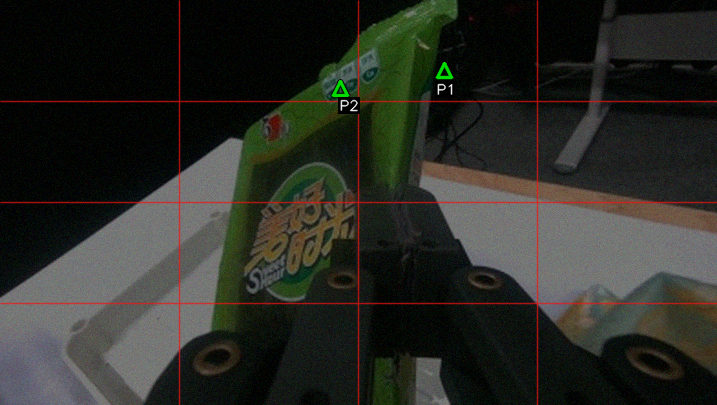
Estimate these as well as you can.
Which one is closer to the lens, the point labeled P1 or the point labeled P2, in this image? the point labeled P2
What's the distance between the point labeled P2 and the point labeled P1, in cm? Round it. about 178 cm
